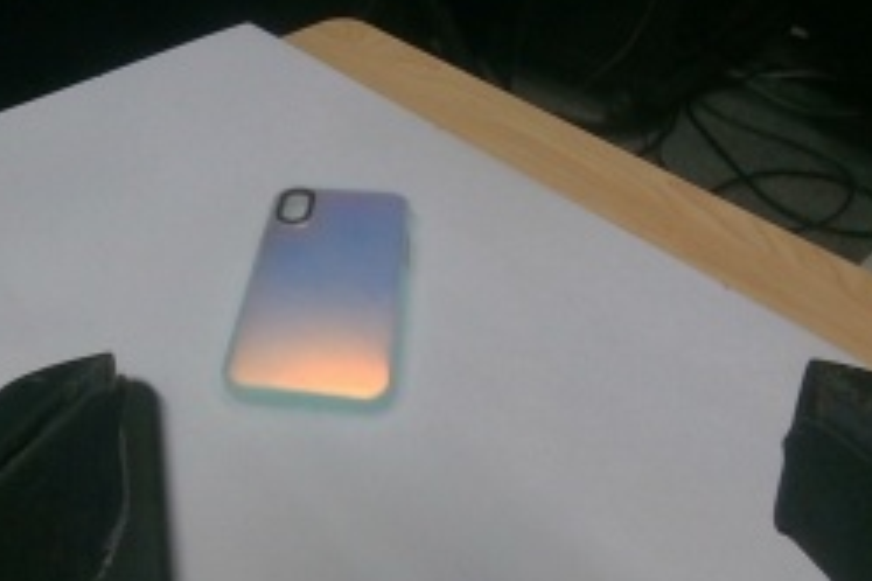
What's the actual width across the blue-to-pink gradient at x=320, y=292?
[A] 3.0 in [B] 5.7 in
A
what is distance of the blue-to-pink gradient at x=320, y=292 to the camera
[A] 14.4 in [B] 7.6 in
A
